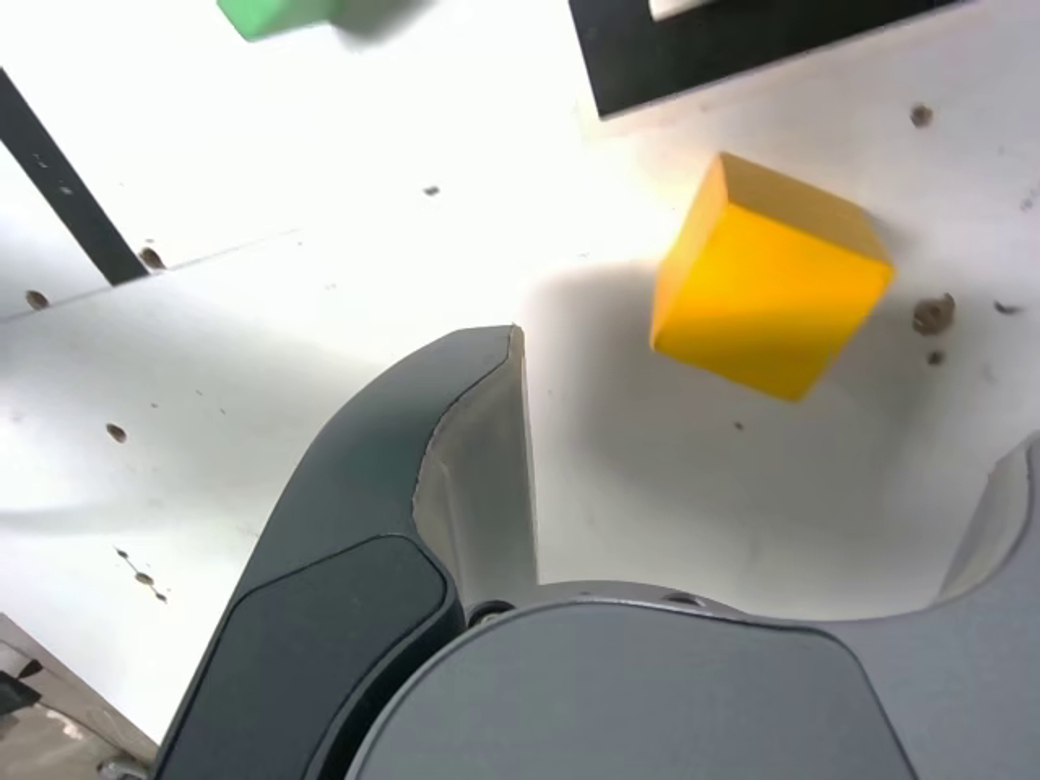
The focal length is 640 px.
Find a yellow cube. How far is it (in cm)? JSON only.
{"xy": [774, 272], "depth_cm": 13.8}
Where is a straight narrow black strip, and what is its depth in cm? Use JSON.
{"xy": [26, 138], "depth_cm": 20.6}
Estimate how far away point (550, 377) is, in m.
0.22
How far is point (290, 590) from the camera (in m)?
0.07
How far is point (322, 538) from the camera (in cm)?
7.6
